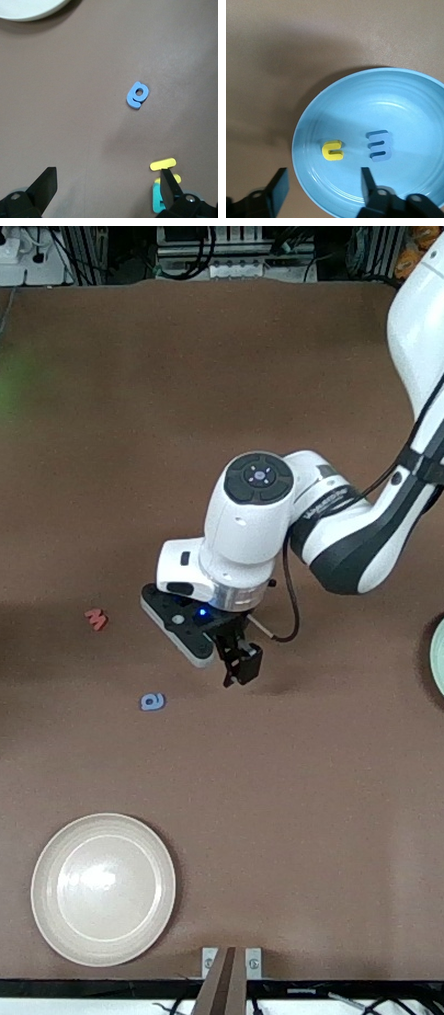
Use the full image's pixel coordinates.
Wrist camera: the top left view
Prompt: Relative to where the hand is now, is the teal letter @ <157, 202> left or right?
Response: right

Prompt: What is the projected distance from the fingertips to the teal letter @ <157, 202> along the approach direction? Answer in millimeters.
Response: 35 mm

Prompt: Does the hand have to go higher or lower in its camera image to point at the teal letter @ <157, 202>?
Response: down

